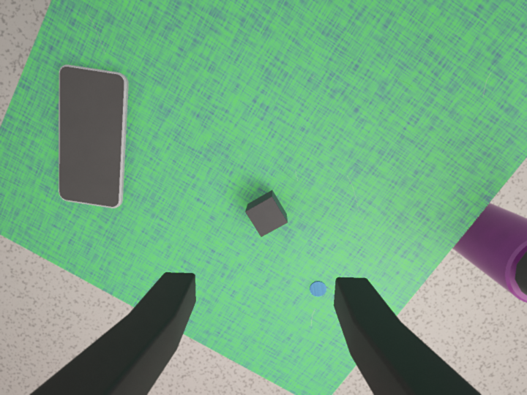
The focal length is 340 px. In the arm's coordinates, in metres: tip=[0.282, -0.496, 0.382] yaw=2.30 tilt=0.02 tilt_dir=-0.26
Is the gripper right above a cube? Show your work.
Cube: at (266, 213)
Spot straight below the gripper: (272, 161)
Offset right in the picture ≈ -0.004 m
Offset up in the picture ≈ -0.053 m
Picture right, in the arm's axes = (cos(yaw), sin(yaw)) = (cos(2.30), sin(2.30)) = (-0.666, 0.746)
Picture up, in the arm's axes = (-sin(yaw), cos(yaw)) = (-0.746, -0.666)
Move = offset right × picture right + offset up × picture up = -0.004 × (-0.666, 0.746) + (-0.053) × (-0.746, -0.666) = (0.042, 0.032) m
Target = tip + move = (0.282, -0.496) + (0.042, 0.032) = (0.324, -0.464) m
Distance to move = √(0.042² + 0.032²) = 0.053 m
Lined up (within 0.02 m)? 0.053 ≥ 0.02, so no
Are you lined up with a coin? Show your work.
Coin: at (318, 288)
Spot straight below the gripper: (272, 161)
Offset right in the picture ≈ 0.061 m
Offset up in the picture ≈ -0.157 m
Picture right, in the arm's axes = (cos(yaw), sin(yaw)) = (cos(2.30), sin(2.30)) = (-0.666, 0.746)
Picture up, in the arm's axes = (-sin(yaw), cos(yaw)) = (-0.746, -0.666)
Move = offset right × picture right + offset up × picture up = 0.061 × (-0.666, 0.746) + (-0.157) × (-0.746, -0.666) = (0.076, 0.150) m
Target = tip + move = (0.282, -0.496) + (0.076, 0.150) = (0.358, -0.346) m
Distance to move = √(0.076² + 0.150²) = 0.168 m
Lined up (within 0.02 m)? 0.168 ≥ 0.02, so no
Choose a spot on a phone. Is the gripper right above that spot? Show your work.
Phone: at (91, 135)
Spot straight below the gripper: (272, 161)
Offset right in the picture ≈ -0.203 m
Offset up in the picture ≈ 0.025 m
Picture right, in the arm's axes = (cos(yaw), sin(yaw)) = (cos(2.30), sin(2.30)) = (-0.666, 0.746)
Picture up, in the arm's axes = (-sin(yaw), cos(yaw)) = (-0.746, -0.666)
Move = offset right × picture right + offset up × picture up = -0.203 × (-0.666, 0.746) + 0.025 × (-0.746, -0.666) = (0.117, -0.168) m
Target = tip + move = (0.282, -0.496) + (0.117, -0.168) = (0.399, -0.664) m
Distance to move = √(0.117² + (-0.168)²) = 0.205 m
Lined up (within 0.02 m)? 0.205 ≥ 0.02, so no
